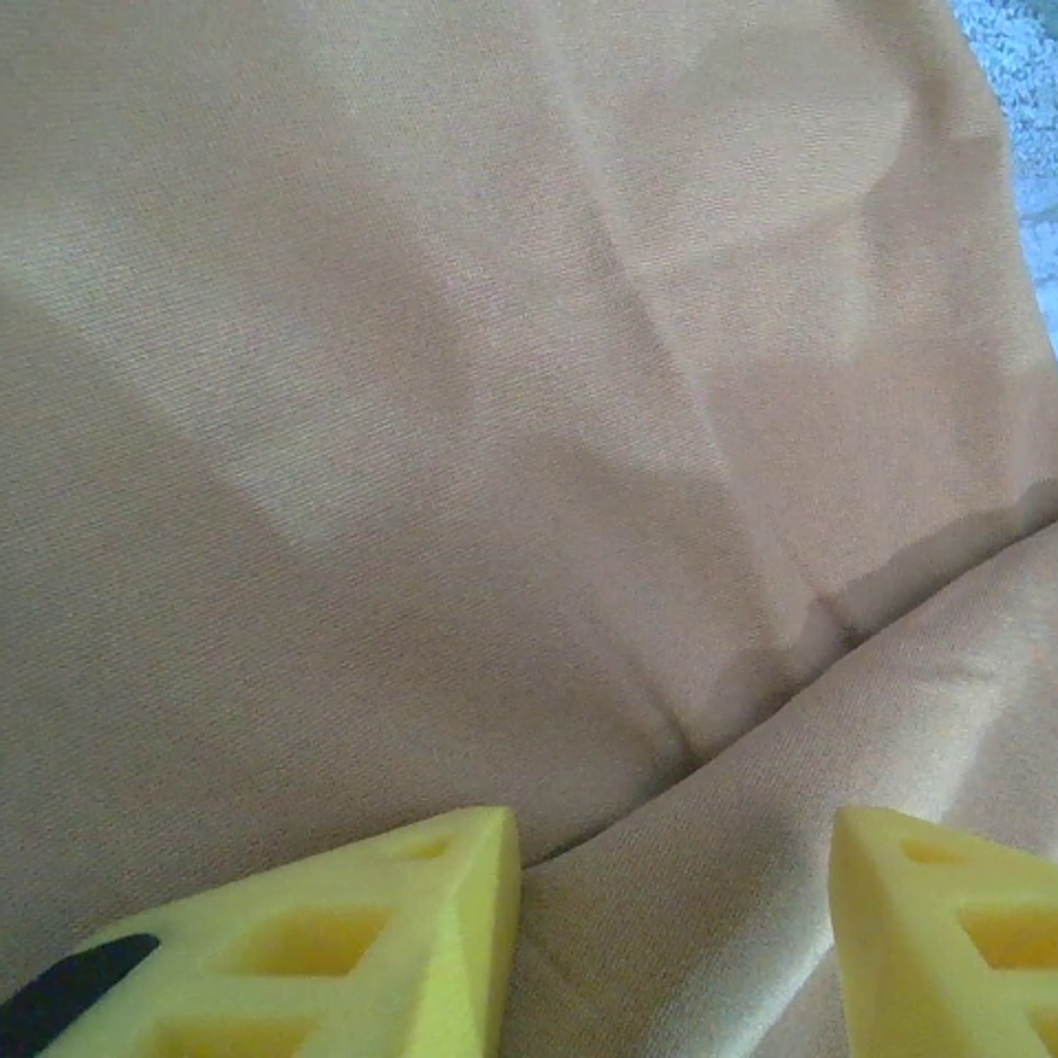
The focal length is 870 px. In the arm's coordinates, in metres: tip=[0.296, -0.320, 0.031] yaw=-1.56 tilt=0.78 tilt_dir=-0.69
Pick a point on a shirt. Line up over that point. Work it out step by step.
Shirt: at (871, 706)
Going straight down, the gripper lands at: (662, 851)
Error right in the picture ~ 0.029 m
Error up in the picture ~ 0.015 m
Picture right, in the arm's axes = (cos(yaw), sin(yaw)) = (cos(-1.56), sin(-1.56)) = (0.011, -1.000)
Picture up, in the arm's axes = (-sin(yaw), cos(yaw)) = (1.000, 0.011)
Move = error right * picture right + error up * picture up = 0.029 * (0.011, -1.000) + 0.015 * (1.000, 0.011) = (0.015, -0.029) m
Target = tip + move = (0.296, -0.320) + (0.015, -0.029) = (0.311, -0.349) m
Length of the move = sqrt(0.015**2 + (-0.029)**2) = 0.033 m
Lined up to begin with (within 0.02 m)? 0.033 >= 0.02, so no
